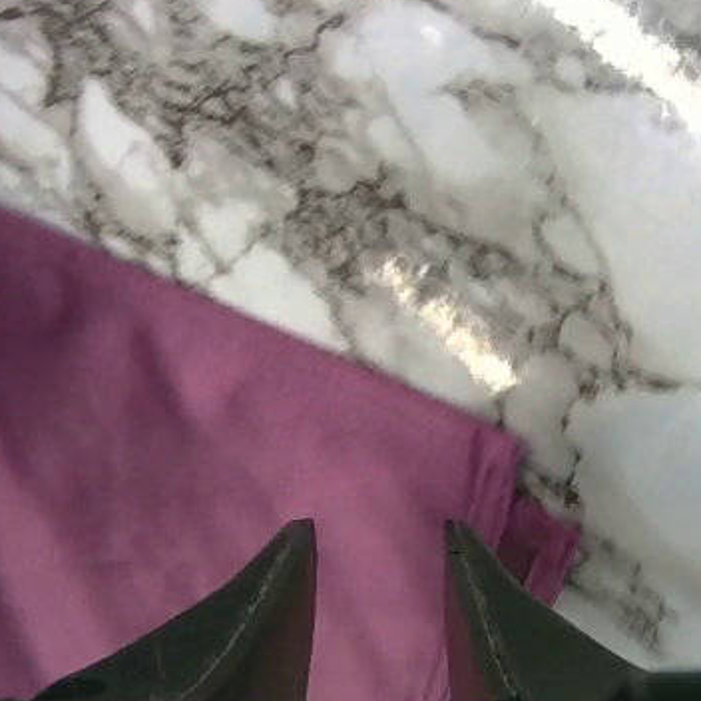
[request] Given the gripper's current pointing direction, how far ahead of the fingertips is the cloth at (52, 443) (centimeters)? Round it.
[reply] Looks like 6 centimeters.
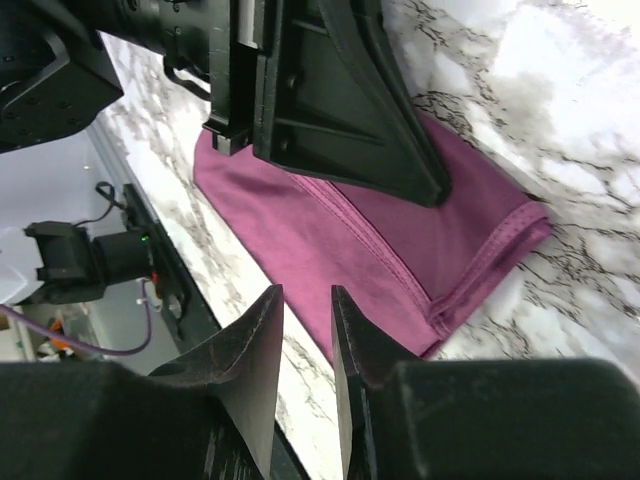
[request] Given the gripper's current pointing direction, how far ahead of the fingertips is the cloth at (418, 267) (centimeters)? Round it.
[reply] Looks like 4 centimeters.
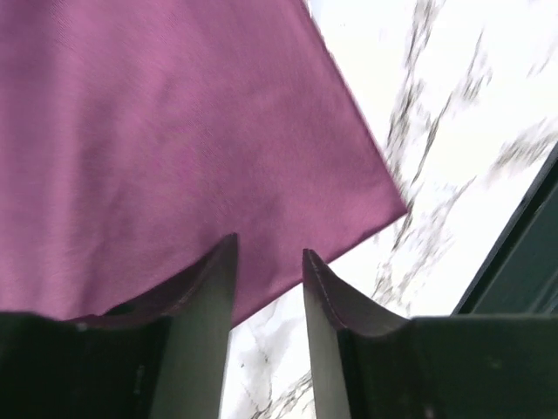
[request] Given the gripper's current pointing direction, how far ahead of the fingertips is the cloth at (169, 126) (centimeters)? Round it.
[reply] Looks like 4 centimeters.
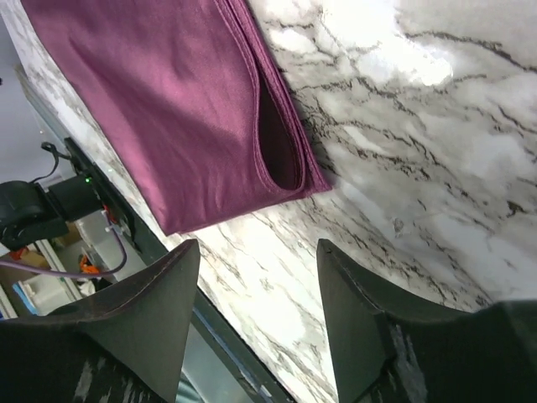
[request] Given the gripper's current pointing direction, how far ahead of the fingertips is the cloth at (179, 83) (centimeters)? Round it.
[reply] Looks like 10 centimeters.
